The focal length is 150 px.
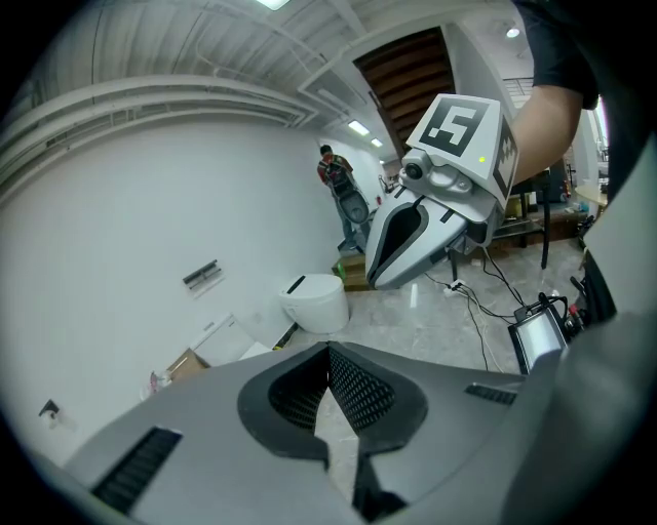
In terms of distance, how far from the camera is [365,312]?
5.032 ft

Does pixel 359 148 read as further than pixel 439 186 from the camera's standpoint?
Yes

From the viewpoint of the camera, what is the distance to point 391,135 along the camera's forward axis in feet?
9.162

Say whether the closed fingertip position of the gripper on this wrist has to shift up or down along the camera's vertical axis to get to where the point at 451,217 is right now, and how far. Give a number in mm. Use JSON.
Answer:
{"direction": "up", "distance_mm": 91}

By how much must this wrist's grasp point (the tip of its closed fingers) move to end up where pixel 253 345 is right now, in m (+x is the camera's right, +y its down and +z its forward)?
(-0.583, 0.565, 0.925)

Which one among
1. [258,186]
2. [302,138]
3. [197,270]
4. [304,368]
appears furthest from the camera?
[302,138]

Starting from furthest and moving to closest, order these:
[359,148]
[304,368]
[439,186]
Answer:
[359,148] > [439,186] > [304,368]

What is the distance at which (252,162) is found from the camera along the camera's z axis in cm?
153.0

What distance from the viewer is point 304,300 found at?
51.68 inches

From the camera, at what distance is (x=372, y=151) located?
14.268ft

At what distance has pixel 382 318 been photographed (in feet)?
4.494

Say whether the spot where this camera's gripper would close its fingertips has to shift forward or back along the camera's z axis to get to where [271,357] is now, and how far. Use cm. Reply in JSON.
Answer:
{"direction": "back", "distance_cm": 2.9}

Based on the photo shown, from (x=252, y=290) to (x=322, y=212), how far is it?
1677 mm

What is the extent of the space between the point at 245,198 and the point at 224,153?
0.581 m

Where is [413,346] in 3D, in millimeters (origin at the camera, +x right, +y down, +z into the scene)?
(624, 607, 985)

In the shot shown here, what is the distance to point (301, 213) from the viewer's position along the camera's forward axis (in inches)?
81.96

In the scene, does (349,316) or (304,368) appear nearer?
(304,368)

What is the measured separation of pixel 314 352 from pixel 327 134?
4412mm

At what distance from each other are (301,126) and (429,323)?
11.461 feet

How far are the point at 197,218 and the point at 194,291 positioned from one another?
2.000ft

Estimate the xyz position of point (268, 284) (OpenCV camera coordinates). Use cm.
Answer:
(-62.1, 21.2, 153.5)

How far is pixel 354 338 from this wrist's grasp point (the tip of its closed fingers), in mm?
1347

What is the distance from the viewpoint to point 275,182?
178.7 cm

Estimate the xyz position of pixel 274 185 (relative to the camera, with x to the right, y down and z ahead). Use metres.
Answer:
(-0.677, -0.994, 1.764)

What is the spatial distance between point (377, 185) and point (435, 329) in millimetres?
5113

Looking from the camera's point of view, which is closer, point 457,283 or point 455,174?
point 455,174

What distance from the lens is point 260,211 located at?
1.573m
